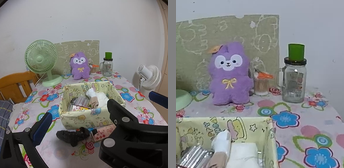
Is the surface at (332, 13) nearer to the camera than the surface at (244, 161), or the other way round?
The surface at (244, 161)
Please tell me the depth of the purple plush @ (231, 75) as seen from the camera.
56.7 cm
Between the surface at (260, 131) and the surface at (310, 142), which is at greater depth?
The surface at (310, 142)
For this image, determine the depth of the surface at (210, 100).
60.7 cm
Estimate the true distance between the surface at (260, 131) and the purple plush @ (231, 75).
28.6 cm
